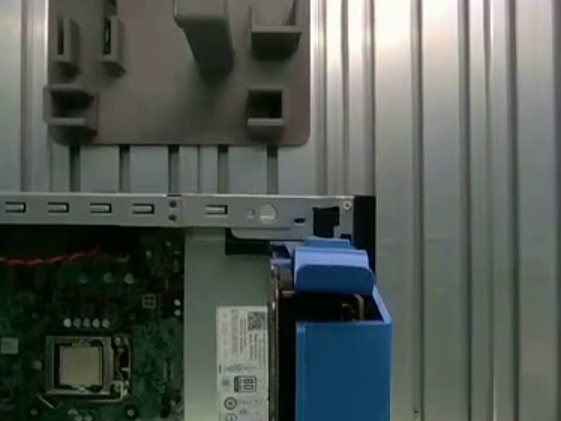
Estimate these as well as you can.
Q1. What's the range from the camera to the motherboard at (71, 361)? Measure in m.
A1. Around 0.454 meters

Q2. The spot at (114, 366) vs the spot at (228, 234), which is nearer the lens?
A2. The spot at (228, 234)

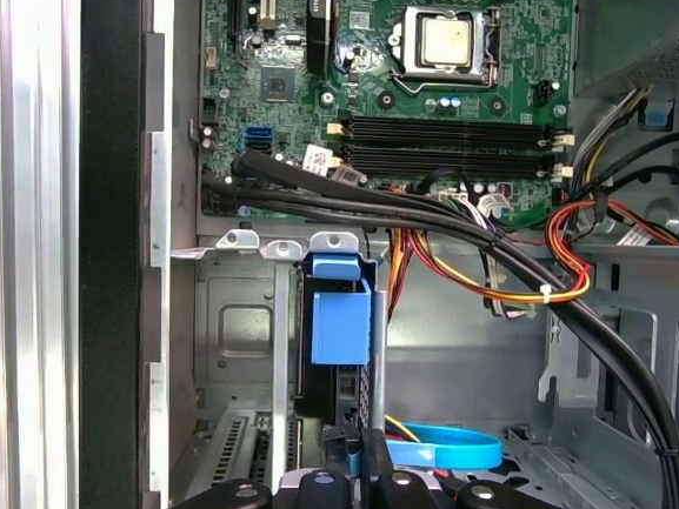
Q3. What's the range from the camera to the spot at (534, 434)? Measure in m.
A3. Around 0.337 meters

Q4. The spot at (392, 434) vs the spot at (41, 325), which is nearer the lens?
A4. The spot at (392, 434)

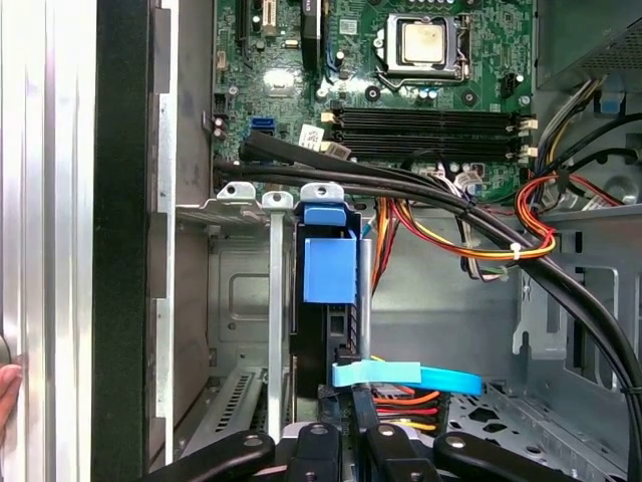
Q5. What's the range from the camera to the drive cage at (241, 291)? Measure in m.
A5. Around 0.312 meters

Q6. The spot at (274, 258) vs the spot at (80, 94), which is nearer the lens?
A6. The spot at (274, 258)

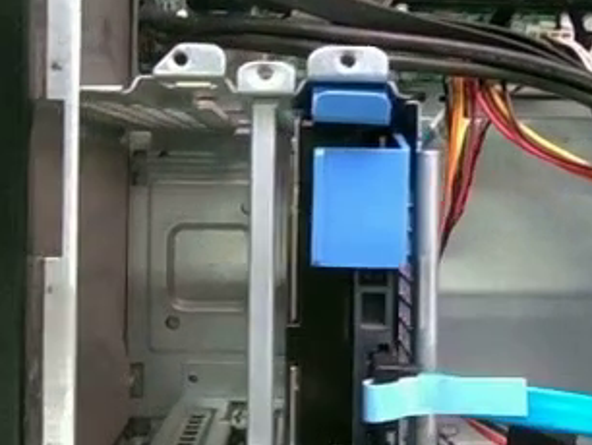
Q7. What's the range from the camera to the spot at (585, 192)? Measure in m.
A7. Around 0.323 meters

